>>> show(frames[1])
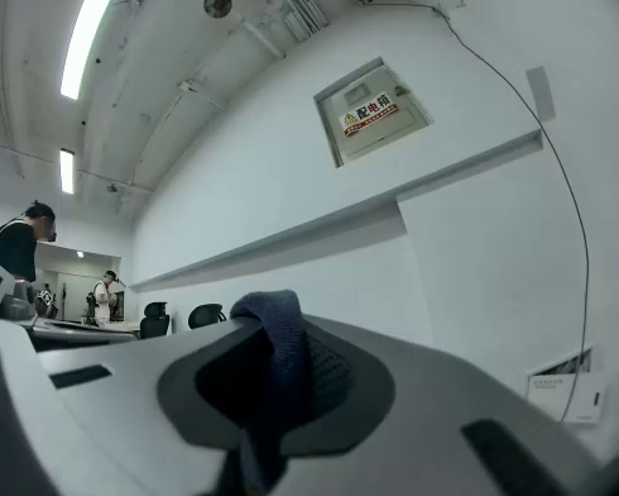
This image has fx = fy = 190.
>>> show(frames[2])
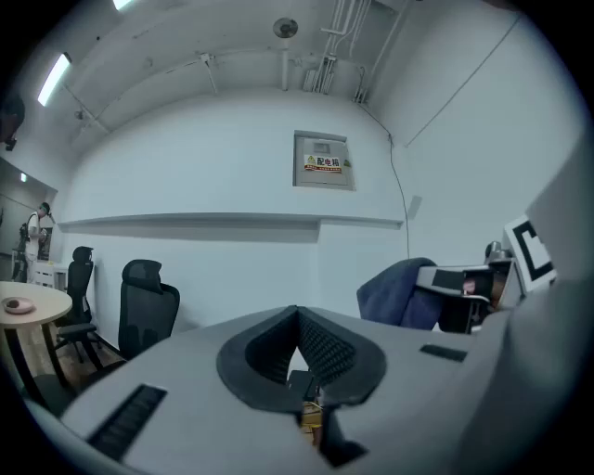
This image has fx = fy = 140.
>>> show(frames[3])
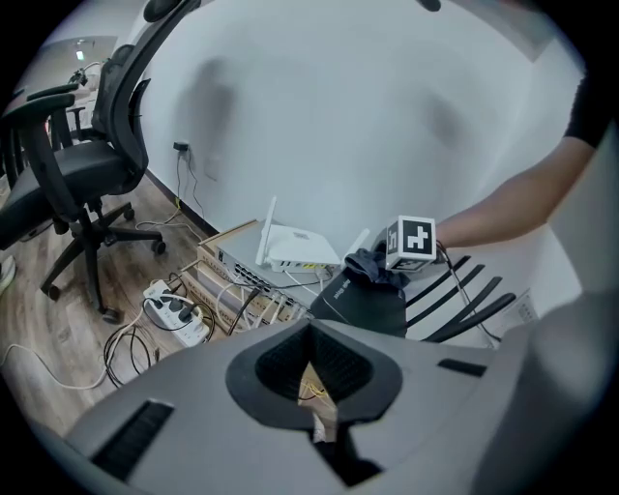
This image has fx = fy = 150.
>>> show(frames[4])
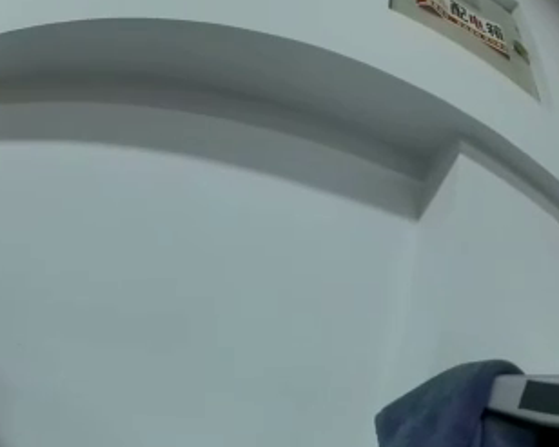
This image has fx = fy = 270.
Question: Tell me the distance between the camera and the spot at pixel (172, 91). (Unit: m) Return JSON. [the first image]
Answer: {"result_m": 1.30}

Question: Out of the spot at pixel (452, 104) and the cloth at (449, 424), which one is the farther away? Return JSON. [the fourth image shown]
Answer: {"result": "spot at pixel (452, 104)"}

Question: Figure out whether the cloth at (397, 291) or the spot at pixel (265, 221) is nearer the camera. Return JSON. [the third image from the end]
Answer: {"result": "cloth at (397, 291)"}

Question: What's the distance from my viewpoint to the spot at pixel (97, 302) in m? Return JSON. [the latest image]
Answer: {"result_m": 0.44}

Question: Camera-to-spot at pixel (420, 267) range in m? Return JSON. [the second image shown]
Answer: {"result_m": 0.14}

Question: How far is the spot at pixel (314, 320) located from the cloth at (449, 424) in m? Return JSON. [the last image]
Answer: {"result_m": 0.35}

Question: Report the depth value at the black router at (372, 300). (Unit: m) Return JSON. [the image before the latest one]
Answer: {"result_m": 0.26}

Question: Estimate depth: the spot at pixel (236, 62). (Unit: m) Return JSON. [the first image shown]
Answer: {"result_m": 1.18}

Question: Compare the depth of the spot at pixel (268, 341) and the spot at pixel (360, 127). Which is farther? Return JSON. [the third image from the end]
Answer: {"result": "spot at pixel (360, 127)"}

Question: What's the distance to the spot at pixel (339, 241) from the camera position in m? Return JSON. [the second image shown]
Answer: {"result_m": 0.93}

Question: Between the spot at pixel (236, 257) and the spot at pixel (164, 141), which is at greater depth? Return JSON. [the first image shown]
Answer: {"result": "spot at pixel (164, 141)"}

